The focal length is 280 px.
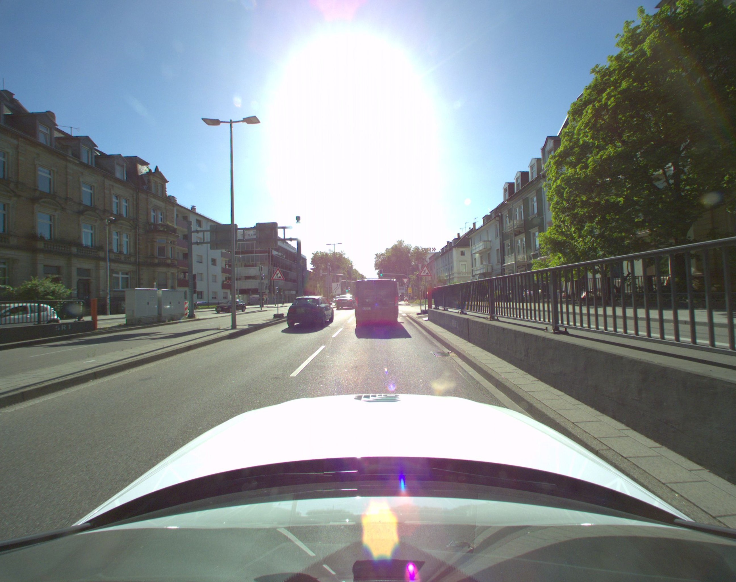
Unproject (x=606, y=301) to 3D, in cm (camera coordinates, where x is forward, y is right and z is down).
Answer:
(328, 278, 14)

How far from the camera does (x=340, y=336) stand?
975 cm

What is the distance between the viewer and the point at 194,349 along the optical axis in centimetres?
762

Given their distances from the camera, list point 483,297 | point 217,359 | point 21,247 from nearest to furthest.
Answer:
point 217,359, point 483,297, point 21,247

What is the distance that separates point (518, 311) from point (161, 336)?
43.3ft

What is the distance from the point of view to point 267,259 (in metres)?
69.8

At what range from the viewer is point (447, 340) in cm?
789

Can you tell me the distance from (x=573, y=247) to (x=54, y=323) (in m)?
28.9

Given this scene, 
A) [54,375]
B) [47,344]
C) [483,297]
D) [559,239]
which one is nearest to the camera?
[54,375]

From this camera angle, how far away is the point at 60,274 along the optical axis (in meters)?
24.0

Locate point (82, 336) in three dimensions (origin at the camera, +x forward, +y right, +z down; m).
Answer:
(12.69, -13.39, 2.15)

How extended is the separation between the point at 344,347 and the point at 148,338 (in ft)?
28.3

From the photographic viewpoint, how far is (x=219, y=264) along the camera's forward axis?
4756cm

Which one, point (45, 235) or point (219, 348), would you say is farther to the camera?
point (45, 235)

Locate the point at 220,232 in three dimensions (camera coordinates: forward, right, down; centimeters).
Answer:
(2165, -1198, -442)

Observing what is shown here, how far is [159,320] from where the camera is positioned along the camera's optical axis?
18.3 metres

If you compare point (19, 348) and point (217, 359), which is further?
point (19, 348)

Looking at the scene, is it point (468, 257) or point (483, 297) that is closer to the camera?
point (483, 297)

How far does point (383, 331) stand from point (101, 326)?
1615 centimetres

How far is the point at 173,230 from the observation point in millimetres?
34608

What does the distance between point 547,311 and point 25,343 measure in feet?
57.5

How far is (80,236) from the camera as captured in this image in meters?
25.6

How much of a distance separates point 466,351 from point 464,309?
2729 mm
